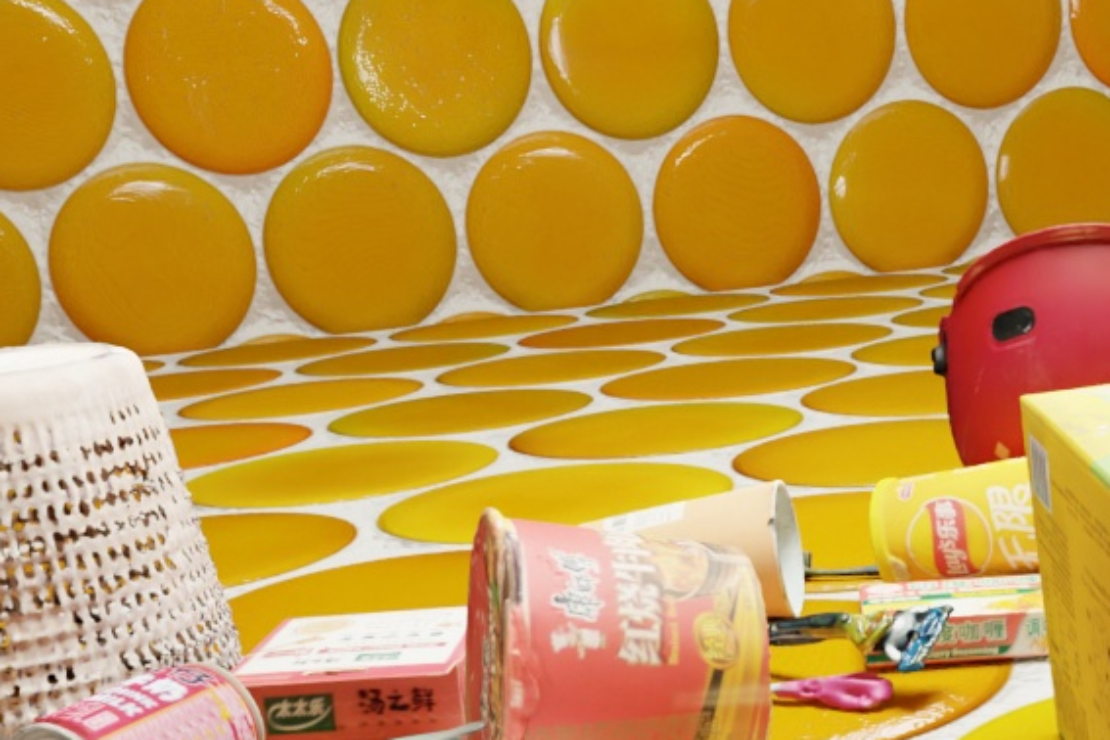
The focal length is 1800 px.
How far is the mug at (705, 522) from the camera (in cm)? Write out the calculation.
Edge pixels: (592, 525), (798, 525)
Physical size ≈ 11.7 cm
Apparent size = 798 - 592 = 206 px
Distance = focal length · physical size / apparent size = 1800 · 11.7 / 206 = 102.2 cm
